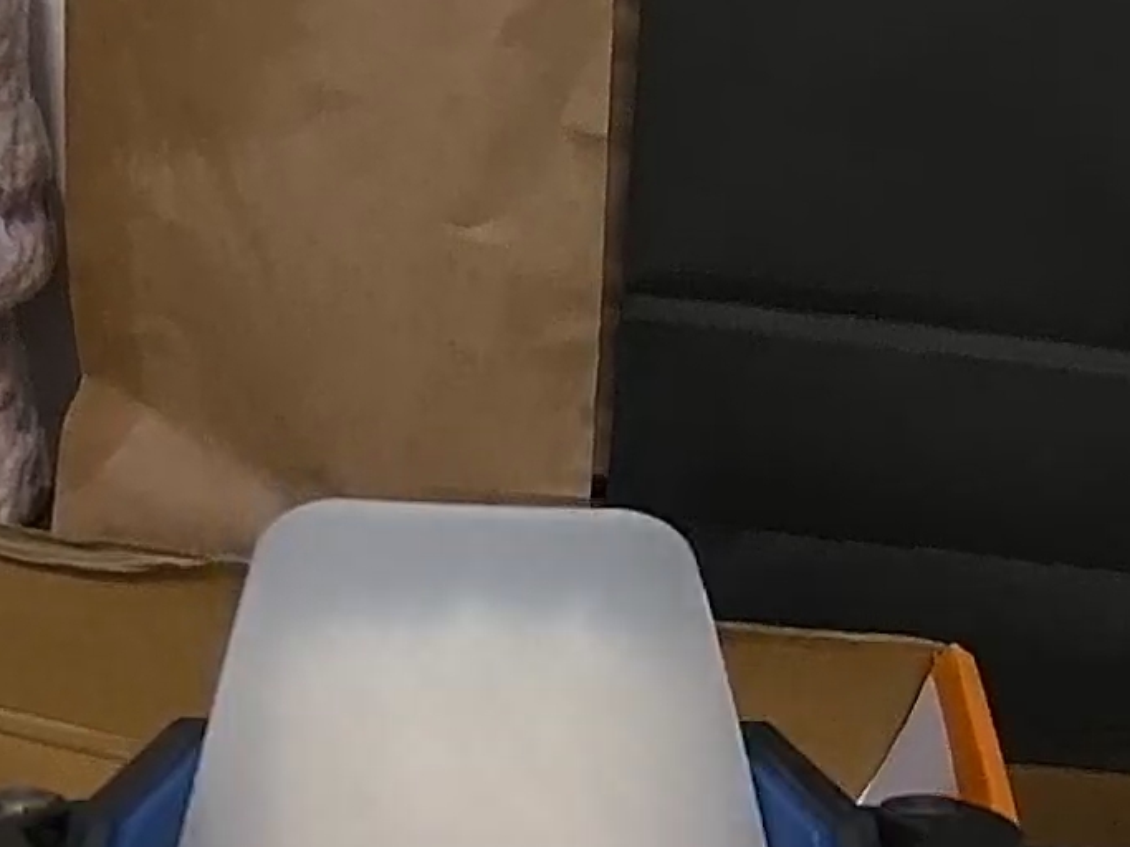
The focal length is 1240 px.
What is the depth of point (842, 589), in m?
0.338
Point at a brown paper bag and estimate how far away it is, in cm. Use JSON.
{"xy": [338, 38], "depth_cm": 37.1}
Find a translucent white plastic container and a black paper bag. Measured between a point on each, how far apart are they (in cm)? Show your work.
Translucent white plastic container: pixel (475, 846), depth ≈ 9.2 cm
Black paper bag: pixel (1072, 47), depth ≈ 27.8 cm
Gap in the image plane ≈ 20.3 cm
Depth gap = 27.8 - 9.2 = 18.6 cm
Straight-line distance = sqrt(gap in the image plane^2 + depth gap^2) = sqrt(20.3^2 + 18.6^2) = 27.5 cm
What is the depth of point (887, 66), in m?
0.293
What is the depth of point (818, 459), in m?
0.329
